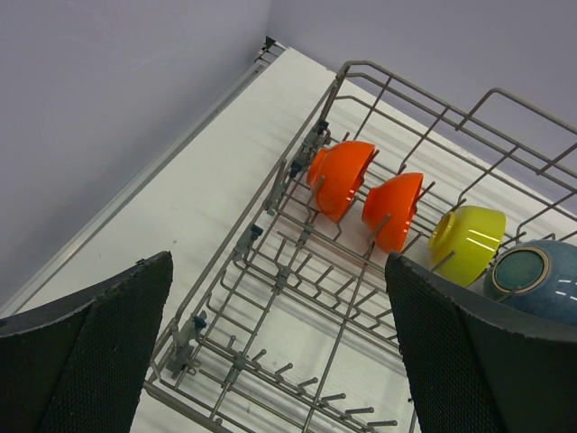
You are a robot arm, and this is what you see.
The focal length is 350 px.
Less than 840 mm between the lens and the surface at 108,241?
Yes
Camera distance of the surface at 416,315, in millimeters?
About 109 mm
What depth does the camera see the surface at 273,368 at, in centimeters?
About 39.4 cm
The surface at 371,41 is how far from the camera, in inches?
About 24.4 in
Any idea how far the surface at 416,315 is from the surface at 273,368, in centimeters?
About 32.2 cm
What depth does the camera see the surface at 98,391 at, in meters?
About 0.092 m
